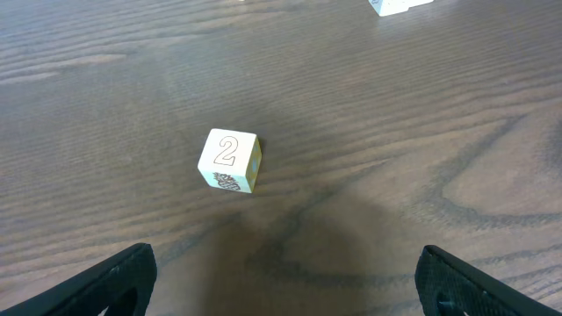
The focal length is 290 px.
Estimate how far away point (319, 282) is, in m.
0.17
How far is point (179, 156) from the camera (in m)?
0.21
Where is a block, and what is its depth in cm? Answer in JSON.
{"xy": [231, 154], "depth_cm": 17.4}
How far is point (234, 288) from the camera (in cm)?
16.6
